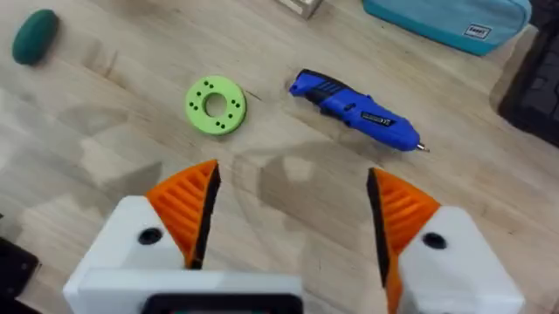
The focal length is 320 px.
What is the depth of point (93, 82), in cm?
49.3
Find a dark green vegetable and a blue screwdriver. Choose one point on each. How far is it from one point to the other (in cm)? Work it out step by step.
Dark green vegetable: pixel (36, 37), depth ≈ 46.5 cm
Blue screwdriver: pixel (355, 110), depth ≈ 45.9 cm
Offset across the image ≈ 47.5 cm
Depth offset = 46.5 − 45.9 = 0.6 cm
Distance = √(offset across the image² + depth offset²) = √(47.5² + 0.6²) = 47.5 cm
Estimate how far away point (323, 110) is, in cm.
48.1
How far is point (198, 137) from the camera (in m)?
0.496
